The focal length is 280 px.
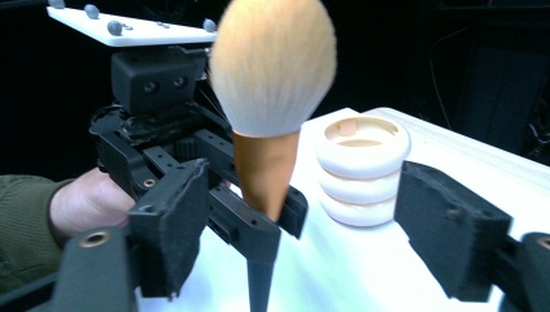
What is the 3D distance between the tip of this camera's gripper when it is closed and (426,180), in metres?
0.046

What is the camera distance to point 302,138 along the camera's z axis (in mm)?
527

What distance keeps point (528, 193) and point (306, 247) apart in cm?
26.4

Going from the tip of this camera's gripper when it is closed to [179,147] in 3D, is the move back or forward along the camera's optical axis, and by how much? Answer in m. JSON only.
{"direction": "forward", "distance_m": 0.069}

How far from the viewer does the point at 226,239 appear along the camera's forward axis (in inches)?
5.32

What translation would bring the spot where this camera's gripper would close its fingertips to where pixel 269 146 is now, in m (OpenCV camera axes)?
(-0.011, -0.010, 0.003)

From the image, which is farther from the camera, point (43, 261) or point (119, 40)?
point (43, 261)

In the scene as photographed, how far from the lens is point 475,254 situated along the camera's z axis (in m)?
0.067

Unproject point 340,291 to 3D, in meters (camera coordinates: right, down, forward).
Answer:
(0.060, 0.123, 0.255)

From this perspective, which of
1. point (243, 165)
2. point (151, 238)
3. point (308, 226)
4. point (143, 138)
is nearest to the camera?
point (151, 238)

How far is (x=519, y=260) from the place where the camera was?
0.198 ft

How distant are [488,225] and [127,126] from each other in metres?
0.171

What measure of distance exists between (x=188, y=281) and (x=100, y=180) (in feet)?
0.527

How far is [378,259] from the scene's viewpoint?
27.8 cm

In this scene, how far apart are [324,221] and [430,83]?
1270 mm

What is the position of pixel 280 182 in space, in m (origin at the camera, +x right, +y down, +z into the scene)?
(0.003, 0.012, 0.126)

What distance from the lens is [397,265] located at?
0.269m

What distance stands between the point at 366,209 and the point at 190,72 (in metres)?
0.222

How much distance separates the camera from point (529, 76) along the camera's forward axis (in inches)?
44.00

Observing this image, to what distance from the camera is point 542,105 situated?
1105mm

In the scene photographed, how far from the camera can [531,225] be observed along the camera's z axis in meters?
0.284

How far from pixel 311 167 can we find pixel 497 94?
1.238 m

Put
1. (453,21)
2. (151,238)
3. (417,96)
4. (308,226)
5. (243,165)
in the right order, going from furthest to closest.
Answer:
(417,96), (453,21), (308,226), (243,165), (151,238)

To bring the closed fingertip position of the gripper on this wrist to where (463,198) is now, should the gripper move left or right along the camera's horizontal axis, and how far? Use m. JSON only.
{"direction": "right", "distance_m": 0.040}

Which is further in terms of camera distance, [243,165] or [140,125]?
[140,125]

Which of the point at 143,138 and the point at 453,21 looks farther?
the point at 453,21

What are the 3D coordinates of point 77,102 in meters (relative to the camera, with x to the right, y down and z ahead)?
(-0.491, -0.133, 0.696)
